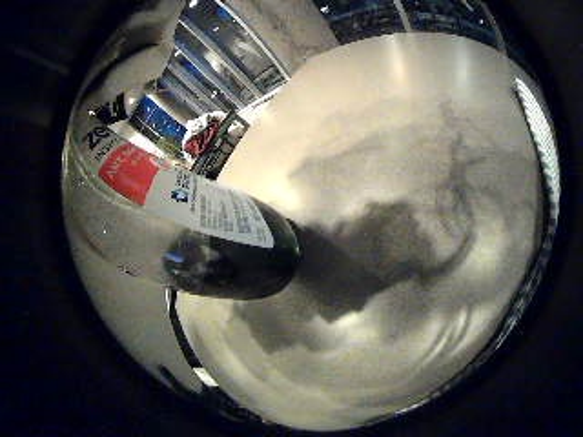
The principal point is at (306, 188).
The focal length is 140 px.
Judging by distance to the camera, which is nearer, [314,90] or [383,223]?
[383,223]

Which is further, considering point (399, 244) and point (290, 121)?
point (290, 121)

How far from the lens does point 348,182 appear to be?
3.86 inches

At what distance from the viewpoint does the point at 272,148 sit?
0.608 feet

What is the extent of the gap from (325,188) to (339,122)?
77 millimetres

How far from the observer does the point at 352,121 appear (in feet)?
0.425

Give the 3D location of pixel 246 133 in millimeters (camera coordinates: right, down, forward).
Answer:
(-148, -112, 290)

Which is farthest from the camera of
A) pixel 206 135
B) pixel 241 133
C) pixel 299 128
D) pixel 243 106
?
pixel 243 106

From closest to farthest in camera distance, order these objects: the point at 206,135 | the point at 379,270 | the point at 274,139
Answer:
1. the point at 379,270
2. the point at 274,139
3. the point at 206,135

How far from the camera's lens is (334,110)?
156mm

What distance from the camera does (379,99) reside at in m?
0.126

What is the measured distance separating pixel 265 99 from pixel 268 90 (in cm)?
54.3

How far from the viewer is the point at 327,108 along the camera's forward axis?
0.166m

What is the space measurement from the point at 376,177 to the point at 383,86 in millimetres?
131

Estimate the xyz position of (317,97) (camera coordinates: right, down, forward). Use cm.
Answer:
(1.1, -13.5, 19.7)

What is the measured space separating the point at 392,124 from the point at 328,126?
0.067m

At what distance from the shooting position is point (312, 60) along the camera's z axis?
0.387 metres

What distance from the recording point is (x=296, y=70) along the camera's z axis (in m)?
1.064

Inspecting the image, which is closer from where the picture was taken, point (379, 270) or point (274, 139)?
point (379, 270)

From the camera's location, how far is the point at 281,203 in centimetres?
12.3

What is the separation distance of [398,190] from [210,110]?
222.49 inches

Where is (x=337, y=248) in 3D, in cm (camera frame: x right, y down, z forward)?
(1.7, 4.1, 7.9)

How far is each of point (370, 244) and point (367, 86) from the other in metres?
0.184
